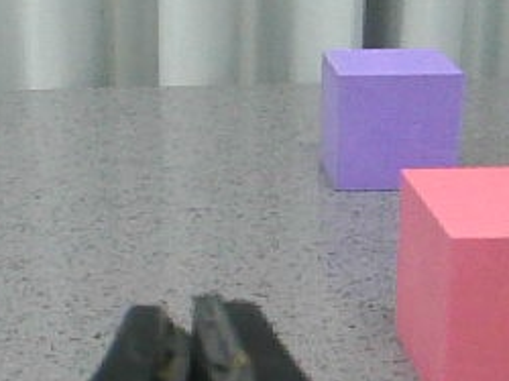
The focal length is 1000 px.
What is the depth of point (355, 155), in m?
0.492
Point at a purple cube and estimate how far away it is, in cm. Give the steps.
Pixel: (391, 100)
Opposite edges: (322, 119), (459, 119)
Size in pixels = 459 − 322 = 137 px
Actual size ≈ 6.6 cm
Depth = focal length × actual size / size in pixels = 1000 × 6.6 / 137 = 48.2 cm
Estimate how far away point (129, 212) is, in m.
0.472
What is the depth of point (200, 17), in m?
0.703
